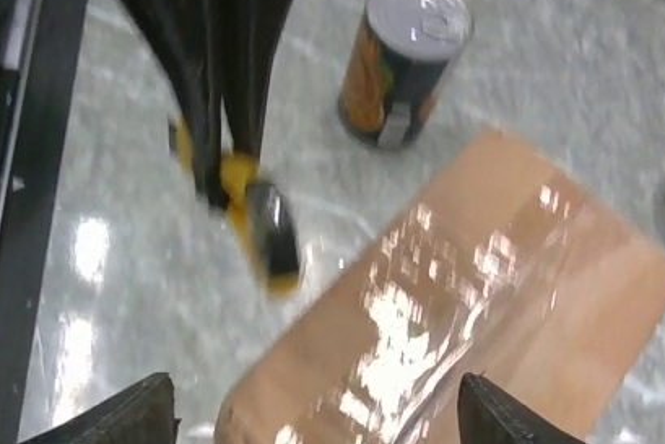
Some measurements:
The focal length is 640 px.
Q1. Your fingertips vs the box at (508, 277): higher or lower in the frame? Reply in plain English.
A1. The fingertips are lower in the frame.

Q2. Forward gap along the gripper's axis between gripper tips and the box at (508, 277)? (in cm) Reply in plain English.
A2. Looking down the gripper's axis, the fingertips are behind the box at (508, 277) by 7.9cm.

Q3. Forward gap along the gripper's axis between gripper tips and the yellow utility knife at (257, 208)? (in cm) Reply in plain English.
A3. Looking down the gripper's axis, the fingertips are behind the yellow utility knife at (257, 208) by 4.9cm.

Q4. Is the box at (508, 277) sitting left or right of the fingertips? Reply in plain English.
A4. To grasp the box at (508, 277), the jaws have to slide right.

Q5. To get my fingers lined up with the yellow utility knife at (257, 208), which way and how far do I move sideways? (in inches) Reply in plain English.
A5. The side-to-side move that centers the gripper on the yellow utility knife at (257, 208) is 0.6in to the left.

